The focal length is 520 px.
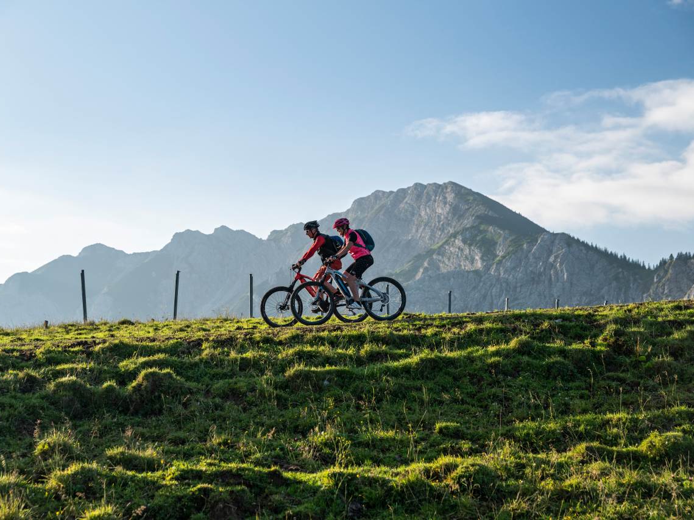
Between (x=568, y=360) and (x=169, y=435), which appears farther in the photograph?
(x=568, y=360)

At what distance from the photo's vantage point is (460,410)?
1015 cm

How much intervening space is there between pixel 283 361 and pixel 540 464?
6003 mm

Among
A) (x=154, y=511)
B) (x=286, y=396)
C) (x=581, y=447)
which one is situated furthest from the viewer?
(x=286, y=396)

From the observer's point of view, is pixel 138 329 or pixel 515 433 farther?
pixel 138 329

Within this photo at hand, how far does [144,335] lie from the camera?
1504 cm

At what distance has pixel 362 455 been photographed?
8.39 m

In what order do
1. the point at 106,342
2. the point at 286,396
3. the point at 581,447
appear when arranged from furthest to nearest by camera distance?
the point at 106,342 → the point at 286,396 → the point at 581,447

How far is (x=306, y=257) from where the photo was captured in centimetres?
1488

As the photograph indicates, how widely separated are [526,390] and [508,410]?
0.94 m

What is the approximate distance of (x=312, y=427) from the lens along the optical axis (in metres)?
9.46

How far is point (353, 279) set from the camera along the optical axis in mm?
15053

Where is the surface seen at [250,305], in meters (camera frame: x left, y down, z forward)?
(4.76, 2.28, 25.70)

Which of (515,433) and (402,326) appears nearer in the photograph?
(515,433)

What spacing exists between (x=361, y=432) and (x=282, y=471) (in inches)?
76.1

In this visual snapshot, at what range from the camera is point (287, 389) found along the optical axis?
1084cm

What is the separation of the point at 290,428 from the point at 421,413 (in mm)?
2522

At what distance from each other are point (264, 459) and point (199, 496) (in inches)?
59.6

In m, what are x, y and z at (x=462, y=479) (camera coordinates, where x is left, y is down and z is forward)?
(-1.61, 3.06, 7.31)

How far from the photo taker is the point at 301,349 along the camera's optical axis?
12471 mm

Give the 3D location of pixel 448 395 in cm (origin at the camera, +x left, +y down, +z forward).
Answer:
(-205, 275, 1063)

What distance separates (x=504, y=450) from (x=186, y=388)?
6191 millimetres

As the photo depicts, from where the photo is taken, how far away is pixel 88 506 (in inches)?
252
